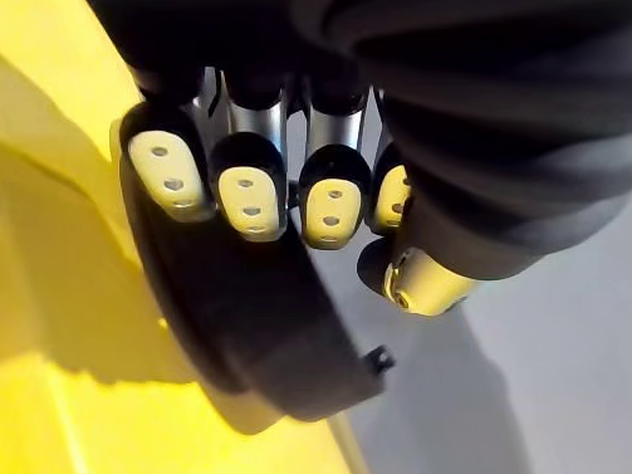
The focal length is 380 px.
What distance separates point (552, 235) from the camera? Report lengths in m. 0.068m
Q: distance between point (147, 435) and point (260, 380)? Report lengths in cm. 3.9cm
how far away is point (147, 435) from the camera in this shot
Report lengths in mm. 86mm
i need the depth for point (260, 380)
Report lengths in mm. 120mm
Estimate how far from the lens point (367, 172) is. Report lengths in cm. 10.4cm
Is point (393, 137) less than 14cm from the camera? yes
